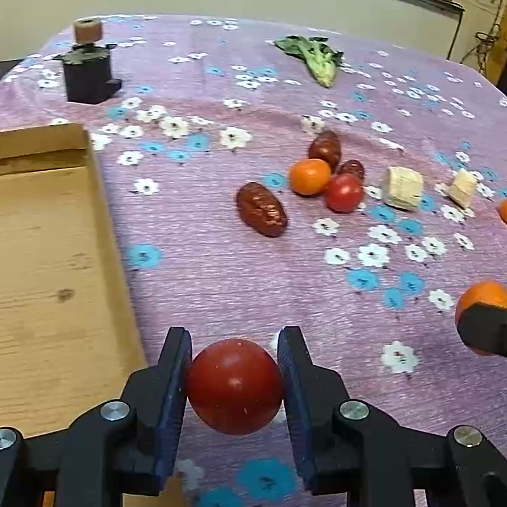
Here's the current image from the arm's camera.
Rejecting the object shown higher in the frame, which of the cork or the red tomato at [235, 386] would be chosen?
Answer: the red tomato
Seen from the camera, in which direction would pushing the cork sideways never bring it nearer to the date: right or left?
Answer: left
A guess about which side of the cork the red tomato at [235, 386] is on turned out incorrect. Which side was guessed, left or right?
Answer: left
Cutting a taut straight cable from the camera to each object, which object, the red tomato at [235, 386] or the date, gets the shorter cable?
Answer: the red tomato
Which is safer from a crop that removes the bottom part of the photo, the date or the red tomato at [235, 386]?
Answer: the date
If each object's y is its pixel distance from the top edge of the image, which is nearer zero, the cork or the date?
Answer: the cork
